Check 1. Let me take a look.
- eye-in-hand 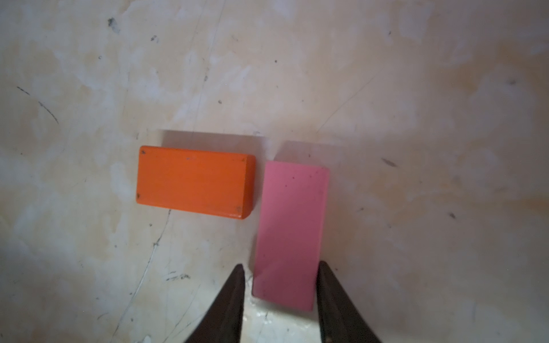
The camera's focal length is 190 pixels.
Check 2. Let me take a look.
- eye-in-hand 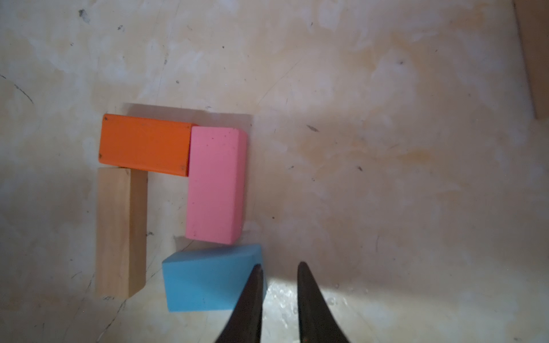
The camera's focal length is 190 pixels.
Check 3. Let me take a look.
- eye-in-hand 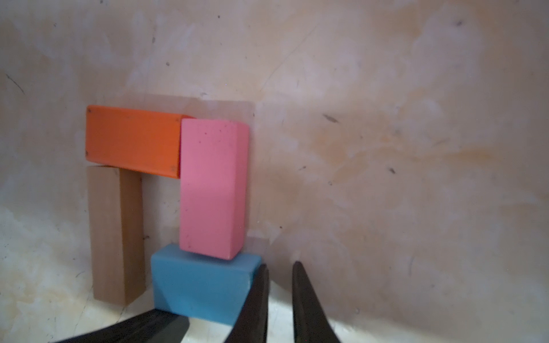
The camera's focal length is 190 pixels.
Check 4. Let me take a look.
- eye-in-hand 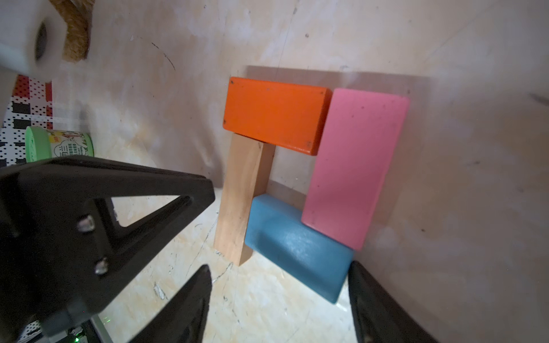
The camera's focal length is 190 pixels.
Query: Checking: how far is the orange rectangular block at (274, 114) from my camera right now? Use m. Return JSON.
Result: {"estimate_m": 0.10}
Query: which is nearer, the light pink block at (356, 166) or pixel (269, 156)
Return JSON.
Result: {"estimate": "light pink block at (356, 166)"}
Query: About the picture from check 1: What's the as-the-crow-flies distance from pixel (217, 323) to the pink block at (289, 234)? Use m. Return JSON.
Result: {"estimate_m": 0.04}
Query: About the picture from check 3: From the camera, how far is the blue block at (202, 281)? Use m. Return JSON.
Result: {"estimate_m": 0.09}
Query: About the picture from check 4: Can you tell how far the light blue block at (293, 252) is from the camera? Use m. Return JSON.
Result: {"estimate_m": 0.10}
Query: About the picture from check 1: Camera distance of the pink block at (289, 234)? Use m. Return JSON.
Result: {"estimate_m": 0.09}
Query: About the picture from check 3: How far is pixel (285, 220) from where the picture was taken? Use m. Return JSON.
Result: {"estimate_m": 0.10}
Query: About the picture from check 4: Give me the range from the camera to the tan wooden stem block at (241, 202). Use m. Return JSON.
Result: {"estimate_m": 0.12}
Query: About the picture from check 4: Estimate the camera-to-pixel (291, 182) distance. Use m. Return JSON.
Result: {"estimate_m": 0.11}
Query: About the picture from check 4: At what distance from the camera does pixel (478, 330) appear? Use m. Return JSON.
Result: {"estimate_m": 0.07}
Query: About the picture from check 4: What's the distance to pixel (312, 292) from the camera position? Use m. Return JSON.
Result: {"estimate_m": 0.11}
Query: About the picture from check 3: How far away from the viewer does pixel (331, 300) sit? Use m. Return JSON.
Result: {"estimate_m": 0.09}
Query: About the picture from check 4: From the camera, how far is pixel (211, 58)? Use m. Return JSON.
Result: {"estimate_m": 0.14}
